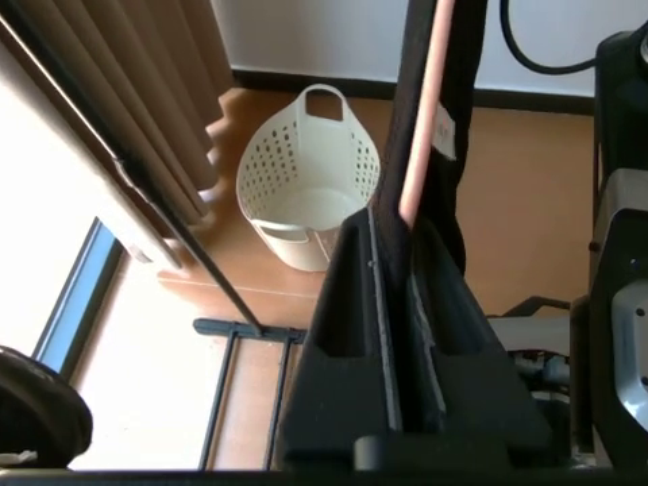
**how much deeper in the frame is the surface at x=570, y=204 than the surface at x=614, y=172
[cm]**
99 cm

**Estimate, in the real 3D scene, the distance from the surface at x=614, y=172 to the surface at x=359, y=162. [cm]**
104 cm

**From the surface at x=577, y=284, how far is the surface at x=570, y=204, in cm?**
30 cm

